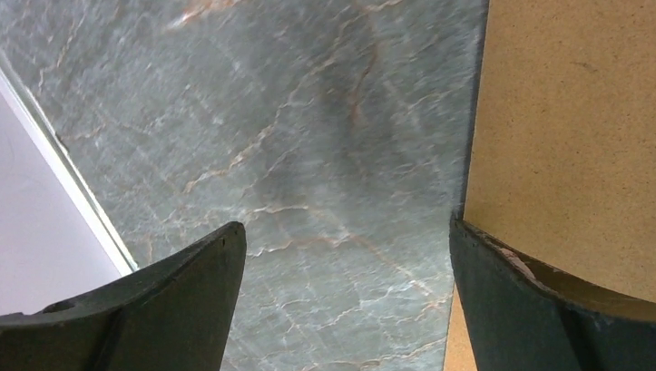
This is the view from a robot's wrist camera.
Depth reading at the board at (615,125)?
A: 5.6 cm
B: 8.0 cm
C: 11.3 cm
C
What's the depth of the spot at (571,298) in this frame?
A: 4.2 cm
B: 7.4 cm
B
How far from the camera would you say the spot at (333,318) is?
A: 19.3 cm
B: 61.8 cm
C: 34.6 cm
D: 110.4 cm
A
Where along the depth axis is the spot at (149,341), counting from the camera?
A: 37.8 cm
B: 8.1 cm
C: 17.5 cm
B
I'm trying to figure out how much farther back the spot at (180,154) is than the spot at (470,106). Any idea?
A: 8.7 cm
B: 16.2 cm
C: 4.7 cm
C
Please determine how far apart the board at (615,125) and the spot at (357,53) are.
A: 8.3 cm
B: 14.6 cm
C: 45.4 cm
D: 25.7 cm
A
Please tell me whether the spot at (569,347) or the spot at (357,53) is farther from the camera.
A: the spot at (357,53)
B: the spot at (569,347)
A
